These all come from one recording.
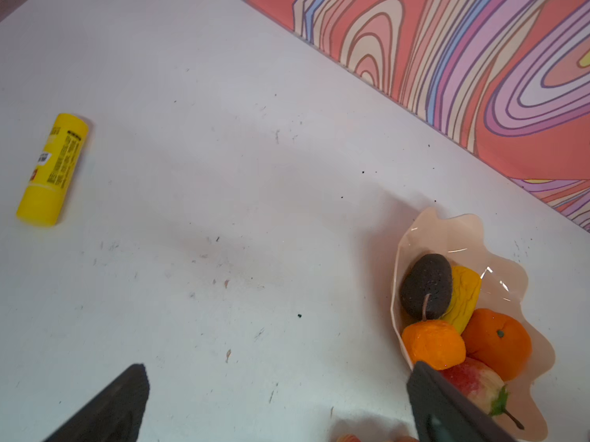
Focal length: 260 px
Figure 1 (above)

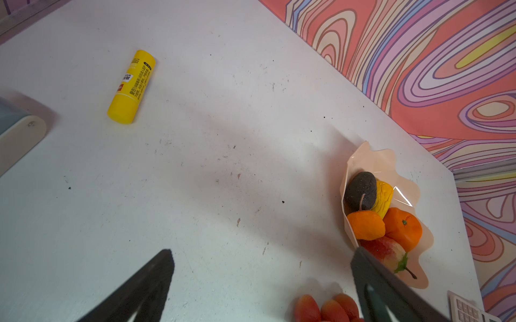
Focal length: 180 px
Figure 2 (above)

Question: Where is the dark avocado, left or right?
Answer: right

